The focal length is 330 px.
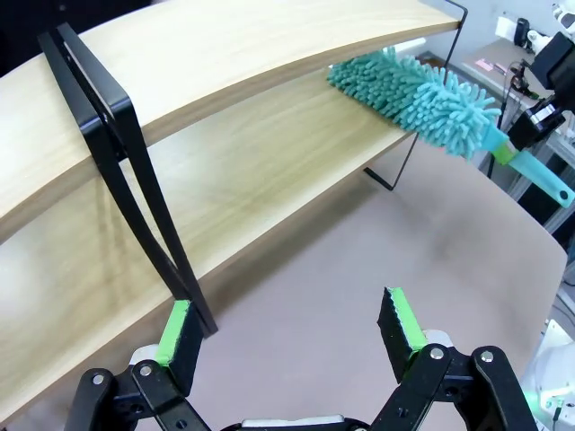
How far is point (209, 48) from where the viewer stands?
7.88 inches

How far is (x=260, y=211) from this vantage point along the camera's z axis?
345 mm

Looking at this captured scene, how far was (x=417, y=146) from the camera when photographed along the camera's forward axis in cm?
66.7

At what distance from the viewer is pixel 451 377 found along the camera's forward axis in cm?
8.7

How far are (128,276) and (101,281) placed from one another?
0.03m

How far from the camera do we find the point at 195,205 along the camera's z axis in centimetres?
34.4

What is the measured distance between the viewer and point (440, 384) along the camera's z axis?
0.262 ft

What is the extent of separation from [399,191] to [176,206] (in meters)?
0.41

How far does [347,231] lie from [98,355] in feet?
1.34

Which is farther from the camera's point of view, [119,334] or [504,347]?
[504,347]

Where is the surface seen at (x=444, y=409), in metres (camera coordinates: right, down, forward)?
(0.222, 0.269, 0.370)

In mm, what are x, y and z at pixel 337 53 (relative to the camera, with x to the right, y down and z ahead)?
(36, -122, 216)

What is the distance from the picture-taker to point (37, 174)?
12.7cm

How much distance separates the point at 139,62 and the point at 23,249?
276 mm

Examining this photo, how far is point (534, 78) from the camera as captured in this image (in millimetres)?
1214

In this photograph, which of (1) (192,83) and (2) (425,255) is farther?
(2) (425,255)

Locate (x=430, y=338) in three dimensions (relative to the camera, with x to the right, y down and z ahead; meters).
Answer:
(0.051, 0.042, 0.104)

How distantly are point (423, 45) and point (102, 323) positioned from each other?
3583 mm

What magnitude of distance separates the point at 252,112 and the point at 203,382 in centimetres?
37.3

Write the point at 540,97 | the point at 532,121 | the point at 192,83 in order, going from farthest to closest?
the point at 540,97
the point at 532,121
the point at 192,83

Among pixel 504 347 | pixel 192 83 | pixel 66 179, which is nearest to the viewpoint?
pixel 66 179

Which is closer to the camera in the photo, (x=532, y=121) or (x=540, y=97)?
(x=532, y=121)

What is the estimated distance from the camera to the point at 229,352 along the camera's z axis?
0.41m
